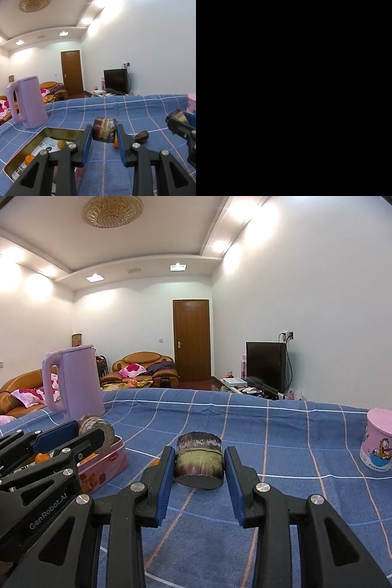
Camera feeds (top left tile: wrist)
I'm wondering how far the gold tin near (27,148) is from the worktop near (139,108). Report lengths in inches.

16.4 inches.

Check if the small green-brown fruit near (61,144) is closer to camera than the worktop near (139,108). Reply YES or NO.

YES.

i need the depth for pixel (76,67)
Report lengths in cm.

425.8 centimetres.

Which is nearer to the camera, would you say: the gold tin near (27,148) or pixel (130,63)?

The gold tin near (27,148).

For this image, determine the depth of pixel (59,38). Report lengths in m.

3.548 metres.

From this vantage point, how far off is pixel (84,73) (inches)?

169.5 inches.

